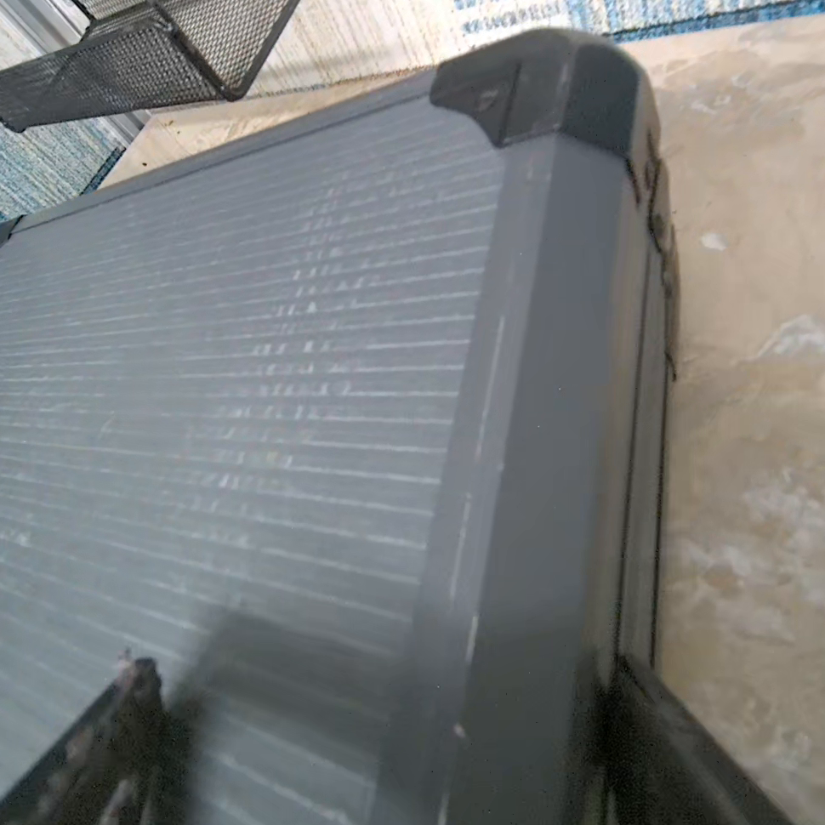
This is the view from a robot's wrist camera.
How far sideways must you move the gripper to be aligned with the grey case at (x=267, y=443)? Use a full sentence.
Answer:
The sideways correction needed to align the end effector with the grey case is 2.4 centimeters left.
I need the approach-axis distance from the fingertips to the grey case. Use a full sentence.
Answer:
The forward offset of the grey case from the gripper's fingertips along the gripper's axis is 3.7 centimeters.
